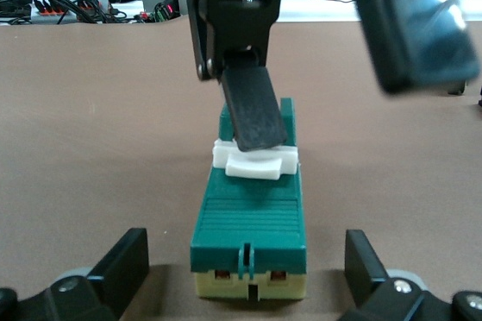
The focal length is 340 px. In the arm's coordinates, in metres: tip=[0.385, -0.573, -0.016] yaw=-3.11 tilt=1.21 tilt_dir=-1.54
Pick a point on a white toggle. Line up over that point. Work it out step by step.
White toggle: pixel (254, 160)
Spot straight below the gripper: (247, 249)
Error right in the image ≈ 0.004 m
Error up in the image ≈ 0.013 m
Image right, in the arm's axes = (cos(yaw), sin(yaw)) = (cos(-3.11), sin(-3.11)) = (-1.000, -0.032)
Image up, in the arm's axes = (-sin(yaw), cos(yaw)) = (0.032, -1.000)
Move = error right * image right + error up * image up = 0.004 * (-1.000, -0.032) + 0.013 * (0.032, -1.000) = (-0.004, -0.013) m
Target = tip + move = (0.385, -0.573) + (-0.004, -0.013) = (0.381, -0.586) m
Distance to move = sqrt((-0.004)^2 + (-0.013)^2) = 0.014 m
Lined up already (within 0.02 m)? 0.014 < 0.02, so yes
